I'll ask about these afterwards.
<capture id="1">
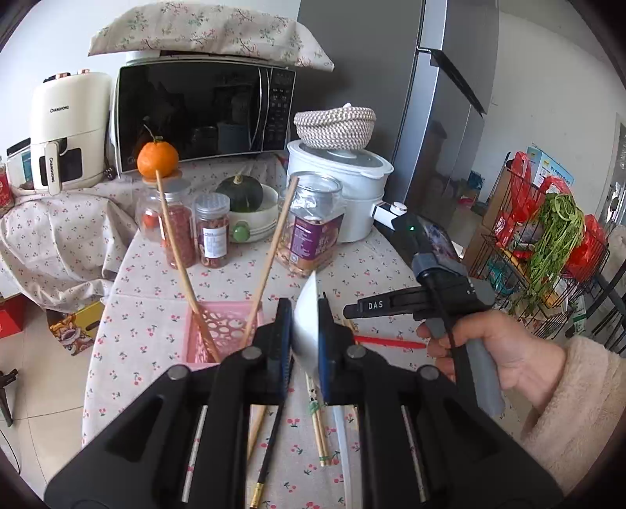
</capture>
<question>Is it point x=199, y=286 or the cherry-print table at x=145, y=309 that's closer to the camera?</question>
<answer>the cherry-print table at x=145, y=309</answer>
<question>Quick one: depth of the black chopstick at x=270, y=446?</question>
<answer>0.187 meters</answer>
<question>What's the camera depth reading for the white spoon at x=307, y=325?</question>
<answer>0.097 meters</answer>
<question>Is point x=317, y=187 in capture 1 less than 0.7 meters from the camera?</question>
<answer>yes</answer>
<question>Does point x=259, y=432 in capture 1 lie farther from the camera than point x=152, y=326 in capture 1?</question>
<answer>no</answer>
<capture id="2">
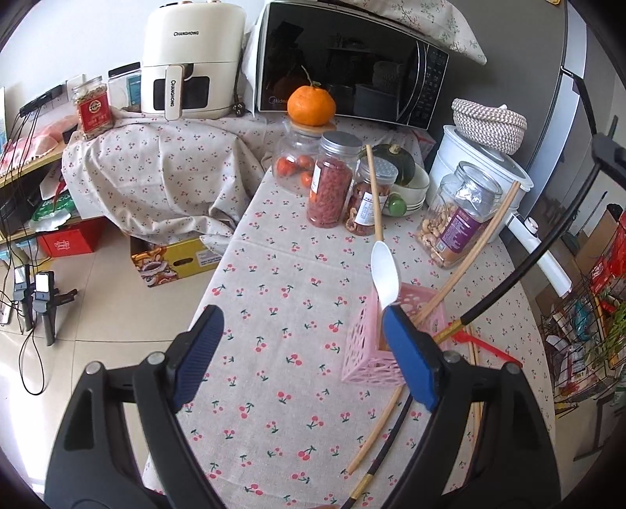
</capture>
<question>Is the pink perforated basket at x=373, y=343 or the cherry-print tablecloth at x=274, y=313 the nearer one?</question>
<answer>the pink perforated basket</answer>
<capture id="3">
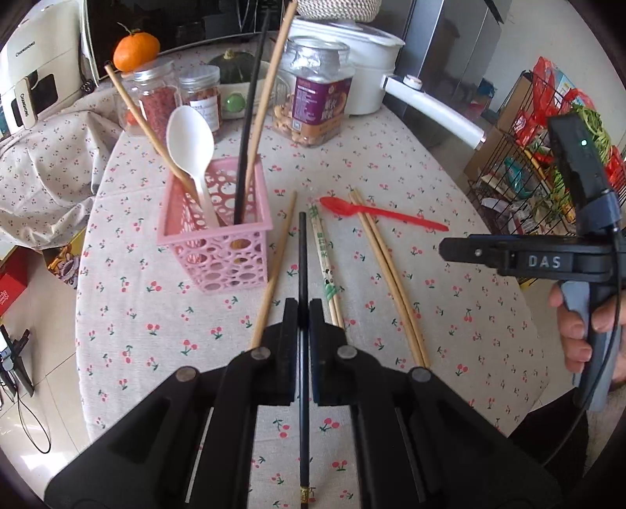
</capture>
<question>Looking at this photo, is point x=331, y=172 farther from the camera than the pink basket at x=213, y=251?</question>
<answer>yes</answer>
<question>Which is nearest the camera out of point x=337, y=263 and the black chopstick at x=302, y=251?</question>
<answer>the black chopstick at x=302, y=251</answer>
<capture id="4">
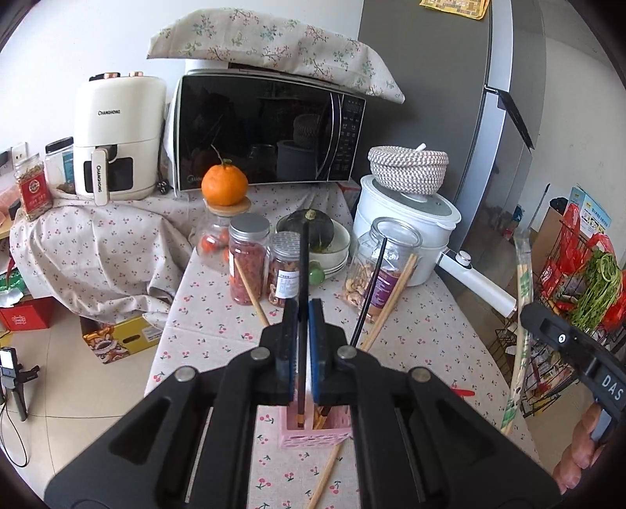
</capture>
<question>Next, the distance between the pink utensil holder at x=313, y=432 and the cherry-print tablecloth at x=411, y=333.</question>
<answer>0.297 meters</answer>
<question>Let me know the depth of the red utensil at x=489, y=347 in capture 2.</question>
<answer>0.251 meters</answer>
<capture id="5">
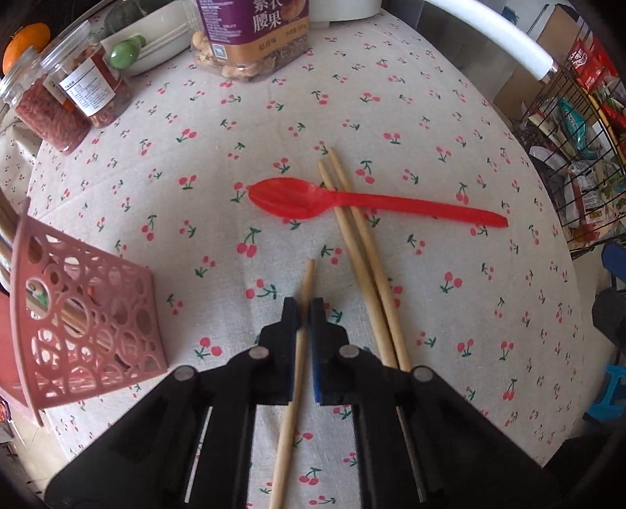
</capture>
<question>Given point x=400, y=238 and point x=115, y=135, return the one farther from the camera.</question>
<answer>point x=115, y=135</answer>
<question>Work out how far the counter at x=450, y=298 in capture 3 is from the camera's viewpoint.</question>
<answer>0.241 meters</answer>
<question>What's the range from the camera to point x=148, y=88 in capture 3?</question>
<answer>0.212 meters</answer>
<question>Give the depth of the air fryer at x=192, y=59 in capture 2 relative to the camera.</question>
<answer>0.337 meters</answer>
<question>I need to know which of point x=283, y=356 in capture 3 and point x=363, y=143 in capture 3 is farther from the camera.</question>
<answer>point x=363, y=143 in capture 3</answer>
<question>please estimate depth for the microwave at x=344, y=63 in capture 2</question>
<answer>0.383 meters</answer>
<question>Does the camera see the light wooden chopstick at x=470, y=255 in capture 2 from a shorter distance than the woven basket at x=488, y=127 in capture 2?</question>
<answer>yes</answer>
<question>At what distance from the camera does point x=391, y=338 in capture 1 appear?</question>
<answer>0.334 meters</answer>
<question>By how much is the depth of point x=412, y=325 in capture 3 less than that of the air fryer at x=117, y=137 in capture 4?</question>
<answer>0.131 meters</answer>
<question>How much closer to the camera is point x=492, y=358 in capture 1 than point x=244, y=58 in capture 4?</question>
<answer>0.187 meters</answer>
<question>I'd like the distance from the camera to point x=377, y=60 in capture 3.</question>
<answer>0.299 meters</answer>
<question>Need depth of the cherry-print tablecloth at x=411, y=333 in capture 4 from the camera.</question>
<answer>0.385 meters</answer>
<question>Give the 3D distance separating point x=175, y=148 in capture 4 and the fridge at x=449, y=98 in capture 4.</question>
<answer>0.686 meters</answer>
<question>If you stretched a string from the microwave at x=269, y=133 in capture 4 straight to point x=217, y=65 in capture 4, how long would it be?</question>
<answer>0.191 meters</answer>
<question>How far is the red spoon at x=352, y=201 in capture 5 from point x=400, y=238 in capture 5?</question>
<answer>0.036 meters</answer>
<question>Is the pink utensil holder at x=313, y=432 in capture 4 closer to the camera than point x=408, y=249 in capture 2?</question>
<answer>yes</answer>
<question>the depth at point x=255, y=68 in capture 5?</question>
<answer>0.155 meters</answer>
